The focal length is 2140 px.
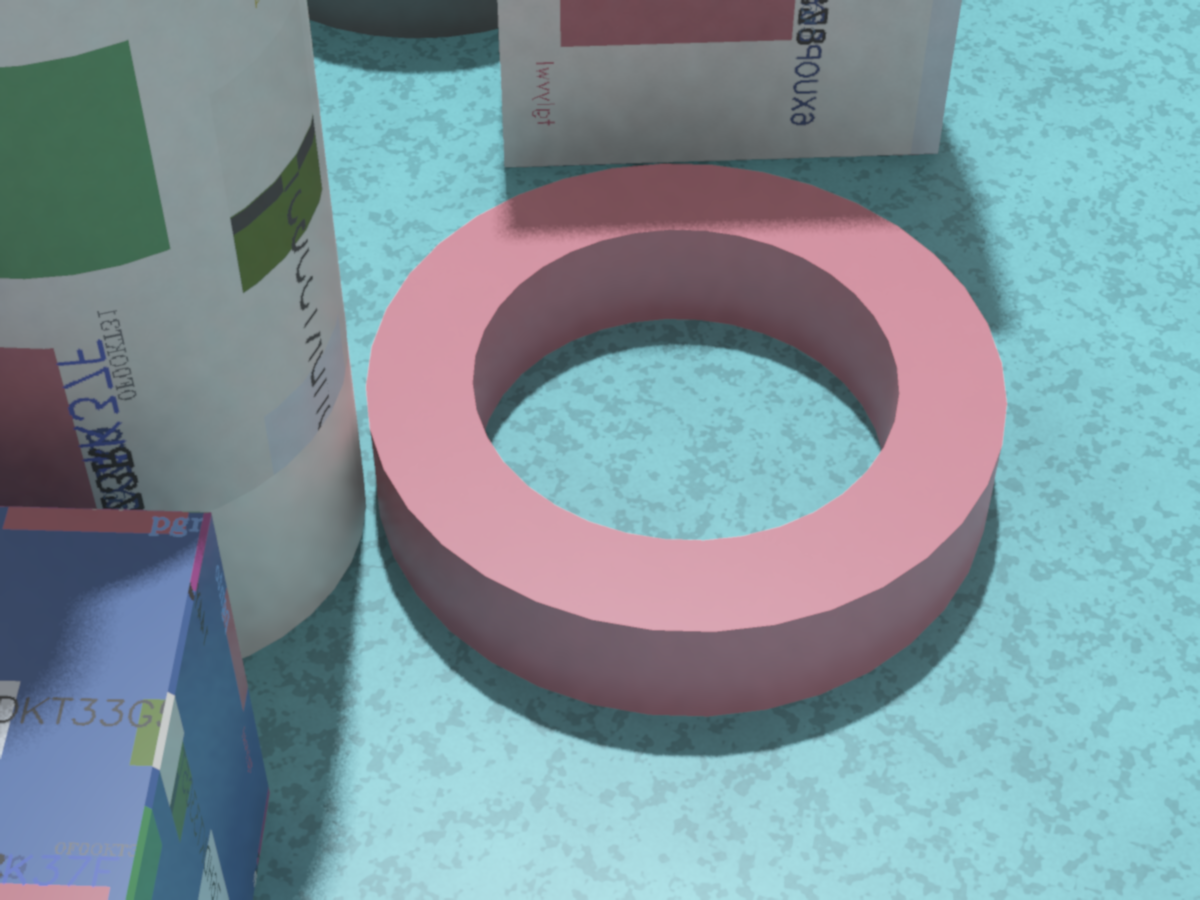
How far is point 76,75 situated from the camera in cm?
27.1

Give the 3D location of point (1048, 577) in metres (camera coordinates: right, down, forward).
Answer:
(0.080, 0.023, 0.382)

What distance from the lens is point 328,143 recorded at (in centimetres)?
46.0

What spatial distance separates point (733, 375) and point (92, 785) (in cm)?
18.2

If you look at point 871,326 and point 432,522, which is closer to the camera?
point 432,522

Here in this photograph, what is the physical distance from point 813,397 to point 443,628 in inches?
3.46

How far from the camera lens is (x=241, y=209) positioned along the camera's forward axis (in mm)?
304

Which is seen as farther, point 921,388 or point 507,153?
point 507,153

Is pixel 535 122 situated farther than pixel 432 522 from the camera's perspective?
Yes

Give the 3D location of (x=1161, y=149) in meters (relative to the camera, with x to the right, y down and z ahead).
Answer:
(0.121, -0.064, 0.459)

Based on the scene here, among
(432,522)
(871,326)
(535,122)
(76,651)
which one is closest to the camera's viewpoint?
(76,651)

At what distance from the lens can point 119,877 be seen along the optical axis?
25.8 centimetres

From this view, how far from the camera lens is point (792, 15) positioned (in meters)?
0.43

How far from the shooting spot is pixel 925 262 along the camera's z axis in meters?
0.40

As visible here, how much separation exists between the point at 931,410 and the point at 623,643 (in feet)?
0.24

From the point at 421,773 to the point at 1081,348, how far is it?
0.519ft

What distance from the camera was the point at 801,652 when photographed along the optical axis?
0.35 m

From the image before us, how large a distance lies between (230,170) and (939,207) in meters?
0.19

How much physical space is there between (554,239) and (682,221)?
0.03 meters

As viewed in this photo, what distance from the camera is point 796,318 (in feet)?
1.36

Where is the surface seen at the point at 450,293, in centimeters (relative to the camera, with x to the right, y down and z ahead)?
(-2.8, -2.9, 39.5)

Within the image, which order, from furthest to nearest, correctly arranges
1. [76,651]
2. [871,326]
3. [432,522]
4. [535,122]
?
[535,122] > [871,326] > [432,522] > [76,651]

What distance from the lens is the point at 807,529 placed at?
14.10 inches
